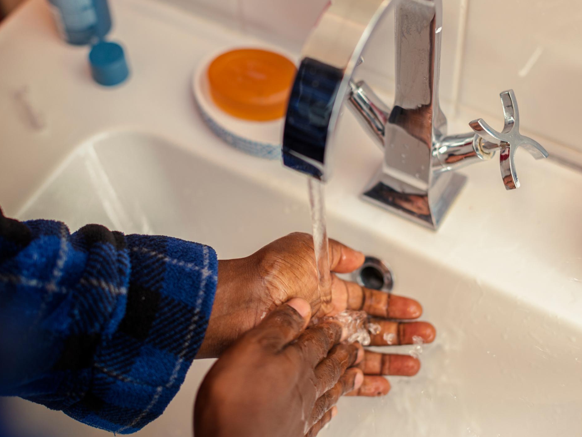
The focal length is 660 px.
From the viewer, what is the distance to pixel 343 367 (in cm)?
57

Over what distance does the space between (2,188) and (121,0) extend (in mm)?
286

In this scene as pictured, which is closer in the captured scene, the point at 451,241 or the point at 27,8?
the point at 451,241

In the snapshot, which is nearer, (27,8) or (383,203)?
(383,203)

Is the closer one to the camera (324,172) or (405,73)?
(324,172)

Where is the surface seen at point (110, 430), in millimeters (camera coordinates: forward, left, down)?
(526, 143, 168)

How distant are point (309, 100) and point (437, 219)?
0.86 ft

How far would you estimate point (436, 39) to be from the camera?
454 mm

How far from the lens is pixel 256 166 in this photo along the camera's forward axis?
647 mm

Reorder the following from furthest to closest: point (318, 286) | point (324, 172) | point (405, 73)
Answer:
point (318, 286) > point (405, 73) > point (324, 172)

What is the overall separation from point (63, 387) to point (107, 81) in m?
0.35

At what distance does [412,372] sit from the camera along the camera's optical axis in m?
0.62

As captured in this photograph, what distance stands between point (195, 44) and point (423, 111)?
337 millimetres

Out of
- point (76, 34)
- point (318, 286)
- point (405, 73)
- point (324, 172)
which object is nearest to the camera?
point (324, 172)

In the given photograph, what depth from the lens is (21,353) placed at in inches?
17.8

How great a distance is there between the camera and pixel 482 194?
61 centimetres

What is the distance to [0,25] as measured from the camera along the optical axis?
0.79m

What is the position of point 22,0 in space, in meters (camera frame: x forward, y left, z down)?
(0.91, 0.37, -0.30)

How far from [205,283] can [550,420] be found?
12.3 inches

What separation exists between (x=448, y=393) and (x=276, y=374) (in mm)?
220

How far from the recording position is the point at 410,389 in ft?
2.06

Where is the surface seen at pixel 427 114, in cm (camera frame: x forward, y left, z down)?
(51, -11, -8)

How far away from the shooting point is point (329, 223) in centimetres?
62
